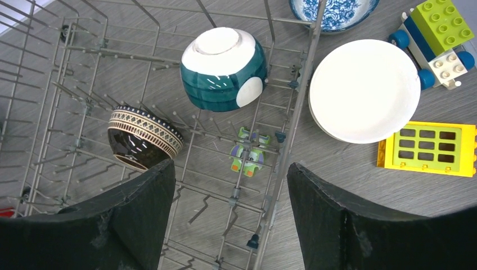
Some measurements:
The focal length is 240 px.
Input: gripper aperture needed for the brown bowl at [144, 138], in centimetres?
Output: around 9.7 centimetres
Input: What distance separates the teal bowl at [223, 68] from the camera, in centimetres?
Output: around 26.8 centimetres
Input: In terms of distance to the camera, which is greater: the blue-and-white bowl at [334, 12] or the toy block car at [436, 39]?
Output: the blue-and-white bowl
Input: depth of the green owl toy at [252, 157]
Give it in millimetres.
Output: around 375 millimetres
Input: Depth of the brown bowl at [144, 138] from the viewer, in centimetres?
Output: around 31.1 centimetres
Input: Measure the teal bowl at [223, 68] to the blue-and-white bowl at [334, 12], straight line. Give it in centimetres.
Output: around 22.1 centimetres
